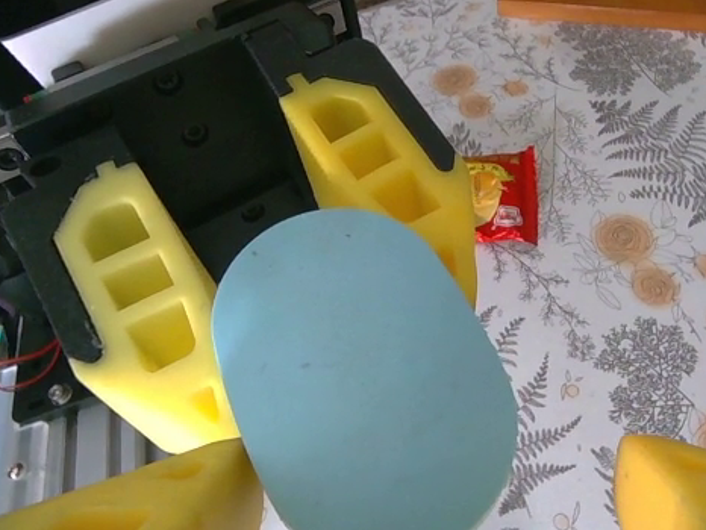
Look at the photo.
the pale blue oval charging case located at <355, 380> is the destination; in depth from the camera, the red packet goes closer
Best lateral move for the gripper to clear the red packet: left.
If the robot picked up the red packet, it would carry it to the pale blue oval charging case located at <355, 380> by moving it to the left in the frame.
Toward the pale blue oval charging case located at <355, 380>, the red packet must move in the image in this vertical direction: down.
